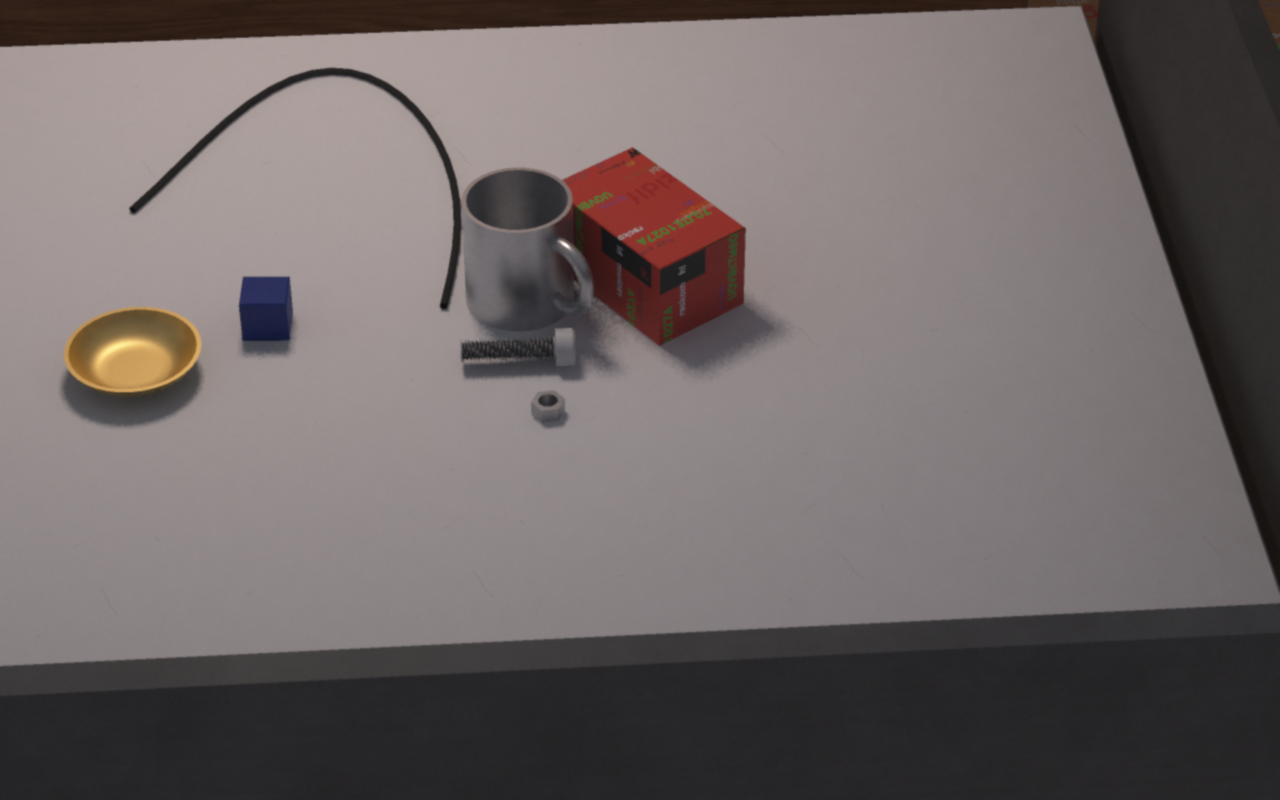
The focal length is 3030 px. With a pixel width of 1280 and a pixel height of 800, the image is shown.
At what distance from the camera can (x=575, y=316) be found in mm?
2046

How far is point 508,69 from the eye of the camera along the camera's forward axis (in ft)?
7.471

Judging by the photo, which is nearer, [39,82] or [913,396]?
[913,396]

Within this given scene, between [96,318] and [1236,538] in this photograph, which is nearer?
[1236,538]

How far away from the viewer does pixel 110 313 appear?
6.614 ft

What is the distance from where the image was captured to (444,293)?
6.748 feet

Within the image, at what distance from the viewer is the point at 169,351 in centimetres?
200.9

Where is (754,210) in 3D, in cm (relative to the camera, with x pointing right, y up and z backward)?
(8.1, 13.4, -213.9)

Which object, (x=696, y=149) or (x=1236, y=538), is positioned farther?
(x=696, y=149)

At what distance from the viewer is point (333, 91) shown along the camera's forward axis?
7.396ft

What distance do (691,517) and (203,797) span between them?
50.6 cm

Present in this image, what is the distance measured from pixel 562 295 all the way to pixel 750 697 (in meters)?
0.626

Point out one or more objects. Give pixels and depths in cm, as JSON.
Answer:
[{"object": "mug", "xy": [522, 251], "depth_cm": 199.1}]

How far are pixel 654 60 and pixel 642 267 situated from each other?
0.336 metres

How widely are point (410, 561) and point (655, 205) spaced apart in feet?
1.067

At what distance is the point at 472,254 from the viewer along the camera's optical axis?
2011 millimetres

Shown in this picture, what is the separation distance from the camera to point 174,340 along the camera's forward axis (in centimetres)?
201.2

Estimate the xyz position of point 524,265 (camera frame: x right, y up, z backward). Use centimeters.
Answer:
(-7.6, 8.9, -199.9)
